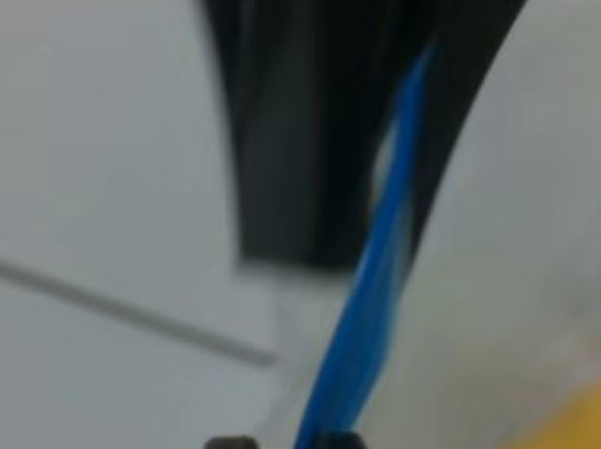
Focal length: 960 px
Q1. distance from camera to the surface at (x=76, y=185) in mm?
A1. Approximately 493 mm.

Q2. Tell me how far into the scene the surface at (x=496, y=271) sits, measured from the camera. Answer in mm.
A2. The depth is 421 mm.

Q3. Of the two, the surface at (x=186, y=377) and the surface at (x=548, y=191), which one is farther back?
A3. Farther: the surface at (x=186, y=377)

Q4. Distance of the surface at (x=131, y=186) from the lens in mm?
A4. Maybe 498 mm.

Q5. Need depth of the surface at (x=103, y=293) from the camera. Answer in mm.
A5. Close to 494 mm.

Q6. Could you check if the surface at (x=126, y=41) is closer to the camera than 800 mm? Reply YES or NO.
A6. YES.

